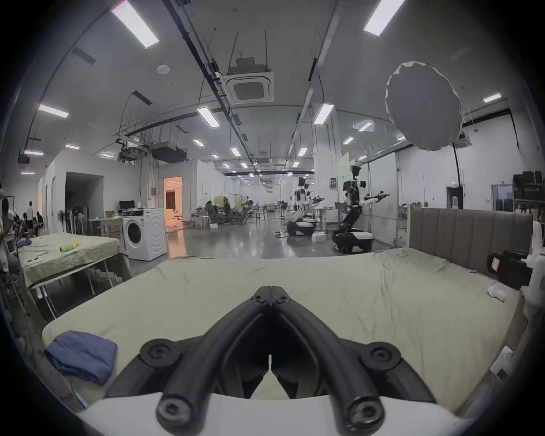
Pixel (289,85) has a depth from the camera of 4.60m.
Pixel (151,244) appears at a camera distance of 2.14m.
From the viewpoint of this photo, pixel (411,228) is 1.05m away.
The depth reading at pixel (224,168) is 8.38m.
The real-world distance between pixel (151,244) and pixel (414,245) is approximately 3.38m.
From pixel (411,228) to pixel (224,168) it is 8.77m.
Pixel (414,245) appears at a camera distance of 1.01m.
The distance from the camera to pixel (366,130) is 6.80m.
